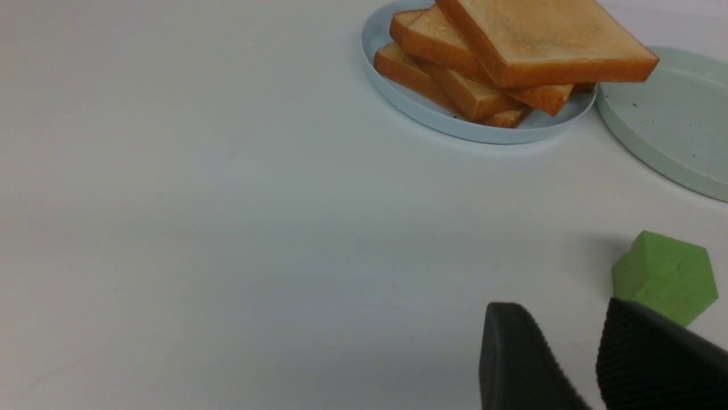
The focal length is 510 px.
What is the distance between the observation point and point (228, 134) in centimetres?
32.5

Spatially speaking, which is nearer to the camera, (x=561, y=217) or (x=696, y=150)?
(x=561, y=217)

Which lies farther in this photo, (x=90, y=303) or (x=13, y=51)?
(x=13, y=51)

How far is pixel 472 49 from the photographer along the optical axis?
1.132 feet

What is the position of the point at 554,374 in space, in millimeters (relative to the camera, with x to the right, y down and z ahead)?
(32, 28, 89)

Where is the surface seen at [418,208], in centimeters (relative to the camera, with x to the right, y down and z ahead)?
(3.1, -0.2, 30.9)

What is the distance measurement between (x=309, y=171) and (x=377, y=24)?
0.555 ft

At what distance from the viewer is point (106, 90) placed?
33.3cm

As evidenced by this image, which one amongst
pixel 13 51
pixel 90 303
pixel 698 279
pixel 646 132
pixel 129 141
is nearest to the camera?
pixel 90 303

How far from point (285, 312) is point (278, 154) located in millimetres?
113

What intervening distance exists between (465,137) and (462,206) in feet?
0.21

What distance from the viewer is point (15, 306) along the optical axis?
224mm

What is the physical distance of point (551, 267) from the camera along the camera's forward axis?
0.967ft

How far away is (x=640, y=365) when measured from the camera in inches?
3.95

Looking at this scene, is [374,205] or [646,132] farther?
[646,132]

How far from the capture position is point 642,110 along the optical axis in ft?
1.36

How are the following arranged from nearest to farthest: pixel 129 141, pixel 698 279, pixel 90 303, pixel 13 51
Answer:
pixel 90 303 < pixel 698 279 < pixel 129 141 < pixel 13 51

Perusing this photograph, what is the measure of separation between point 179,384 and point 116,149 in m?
0.15

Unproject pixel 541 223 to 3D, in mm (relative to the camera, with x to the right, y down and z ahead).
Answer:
(108, 7, 319)

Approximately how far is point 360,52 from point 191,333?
0.28 metres

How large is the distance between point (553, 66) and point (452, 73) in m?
0.07

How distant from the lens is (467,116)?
35.6cm

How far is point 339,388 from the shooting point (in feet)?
0.74
